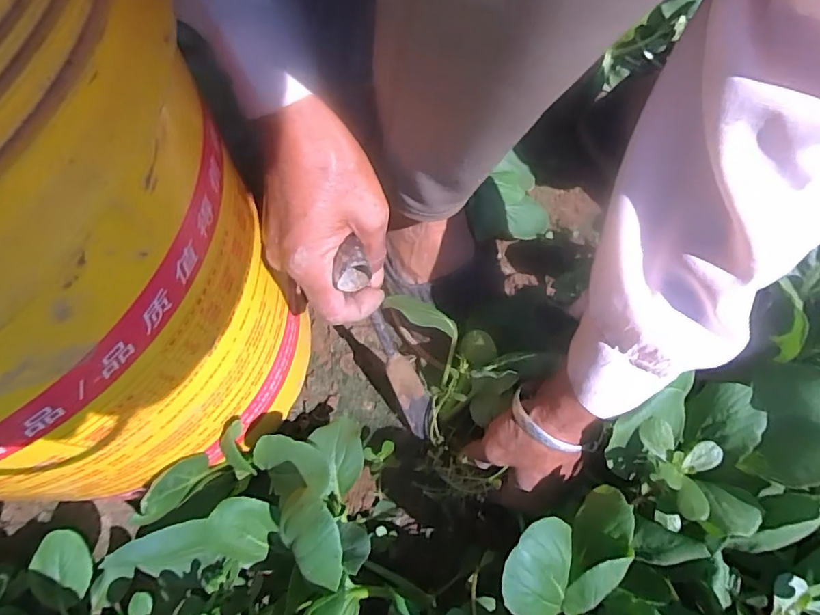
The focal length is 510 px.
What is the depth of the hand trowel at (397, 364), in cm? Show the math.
Endpoints: (334, 255), (428, 435)
Physical size ≈ 14.6 cm
Size in pixels = √((428 − 334)² + (435 − 255)²) = 203 px
Distance from the camera = focal length × physical size / size in pixels = 510 × 14.6 / 203 = 36.7 cm
